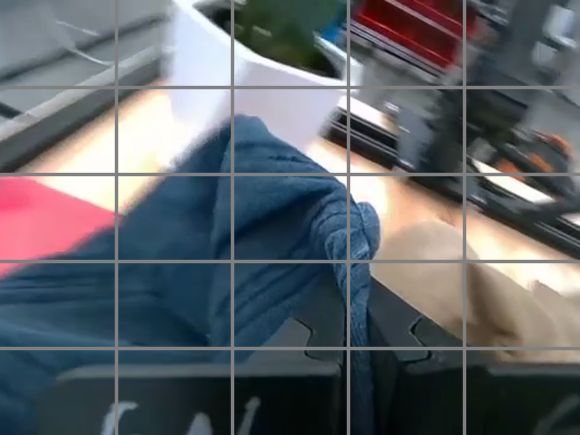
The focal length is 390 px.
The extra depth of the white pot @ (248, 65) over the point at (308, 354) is 17.2 cm.
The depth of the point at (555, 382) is 3.3 cm.
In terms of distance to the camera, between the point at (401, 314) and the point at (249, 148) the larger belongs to the point at (249, 148).
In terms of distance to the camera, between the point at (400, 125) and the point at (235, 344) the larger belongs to the point at (400, 125).
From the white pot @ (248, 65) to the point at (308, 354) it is 20.7 cm.
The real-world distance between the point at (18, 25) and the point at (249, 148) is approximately 259.4 cm.
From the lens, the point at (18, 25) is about 210.1 cm away.
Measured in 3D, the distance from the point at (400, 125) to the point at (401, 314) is 54.8 cm.
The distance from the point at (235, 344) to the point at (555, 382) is 10.0 cm.
